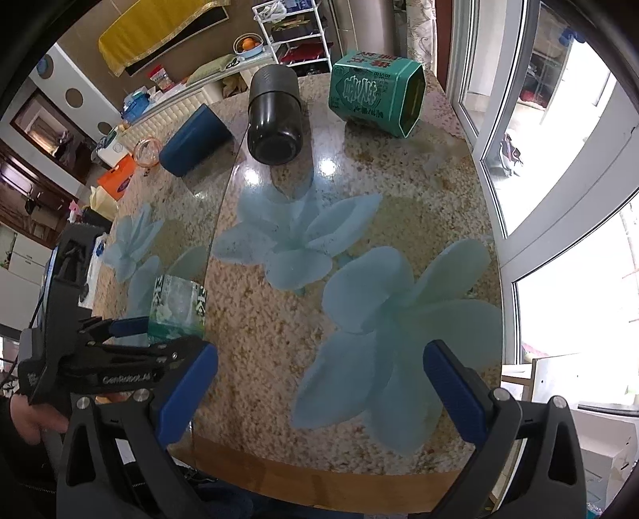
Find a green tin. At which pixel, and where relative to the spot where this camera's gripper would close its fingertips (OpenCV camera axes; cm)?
(376,94), offset (5.6, -22.5, 7.8)

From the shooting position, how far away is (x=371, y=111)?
225 mm

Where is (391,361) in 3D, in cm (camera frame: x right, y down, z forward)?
(6.2, 8.1, 20.3)

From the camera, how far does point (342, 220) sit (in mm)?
253

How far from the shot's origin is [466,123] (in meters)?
1.054

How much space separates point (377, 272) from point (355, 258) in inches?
1.03

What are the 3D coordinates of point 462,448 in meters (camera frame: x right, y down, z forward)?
(0.134, 0.169, 0.159)

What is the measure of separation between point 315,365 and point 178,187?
0.348 metres

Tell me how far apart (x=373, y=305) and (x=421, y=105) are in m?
0.272

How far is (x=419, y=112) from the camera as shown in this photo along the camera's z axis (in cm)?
26.4

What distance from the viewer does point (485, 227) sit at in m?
0.216

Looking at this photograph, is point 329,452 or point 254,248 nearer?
point 329,452

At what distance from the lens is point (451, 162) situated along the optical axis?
0.809ft

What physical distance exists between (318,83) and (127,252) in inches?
17.83

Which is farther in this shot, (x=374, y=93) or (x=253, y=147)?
(x=253, y=147)

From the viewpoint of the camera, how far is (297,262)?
0.821 feet

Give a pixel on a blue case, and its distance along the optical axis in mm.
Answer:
(196, 140), 301 mm

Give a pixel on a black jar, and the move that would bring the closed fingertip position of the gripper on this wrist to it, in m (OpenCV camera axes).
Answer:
(274,116), offset (-0.057, -0.216, 0.110)

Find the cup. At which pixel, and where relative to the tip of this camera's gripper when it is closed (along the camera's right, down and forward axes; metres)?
(178, 308), offset (-0.142, -0.001, 0.079)

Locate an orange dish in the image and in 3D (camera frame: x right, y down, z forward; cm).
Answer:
(146,152), at (-34.8, -23.6, 34.9)

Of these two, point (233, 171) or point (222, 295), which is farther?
point (233, 171)

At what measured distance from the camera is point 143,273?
0.995 ft
